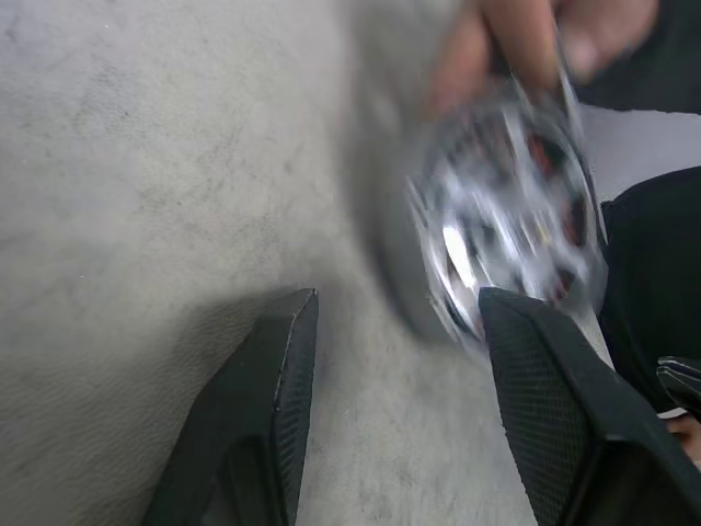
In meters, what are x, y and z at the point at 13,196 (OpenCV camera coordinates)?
(-0.055, -0.011, 0.070)

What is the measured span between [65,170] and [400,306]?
0.10 m

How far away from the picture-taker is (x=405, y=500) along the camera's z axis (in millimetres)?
121

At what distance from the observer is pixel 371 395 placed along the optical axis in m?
0.12

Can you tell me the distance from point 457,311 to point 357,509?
0.06 meters

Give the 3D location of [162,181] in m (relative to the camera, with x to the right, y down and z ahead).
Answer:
(-0.041, -0.018, 0.093)

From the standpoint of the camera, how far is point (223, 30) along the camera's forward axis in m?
0.12

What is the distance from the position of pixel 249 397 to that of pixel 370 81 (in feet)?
0.47

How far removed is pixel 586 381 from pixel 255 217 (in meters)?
0.08

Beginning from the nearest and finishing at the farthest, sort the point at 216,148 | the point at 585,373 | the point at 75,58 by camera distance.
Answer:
the point at 585,373, the point at 75,58, the point at 216,148

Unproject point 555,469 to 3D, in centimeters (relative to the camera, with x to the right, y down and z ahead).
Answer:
(3.2, 3.2, 6.8)

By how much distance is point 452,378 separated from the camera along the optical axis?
0.16 m

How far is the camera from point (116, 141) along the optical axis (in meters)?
0.09

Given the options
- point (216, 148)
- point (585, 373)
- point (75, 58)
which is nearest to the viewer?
point (585, 373)

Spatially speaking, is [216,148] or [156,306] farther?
[216,148]

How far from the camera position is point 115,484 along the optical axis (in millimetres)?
69

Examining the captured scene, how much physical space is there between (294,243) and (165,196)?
0.04m

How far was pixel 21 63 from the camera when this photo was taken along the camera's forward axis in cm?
7.8

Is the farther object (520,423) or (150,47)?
(150,47)

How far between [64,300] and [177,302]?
0.02 m

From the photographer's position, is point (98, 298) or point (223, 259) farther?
point (223, 259)

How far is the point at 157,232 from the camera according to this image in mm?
88

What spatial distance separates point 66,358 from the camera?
0.07 metres
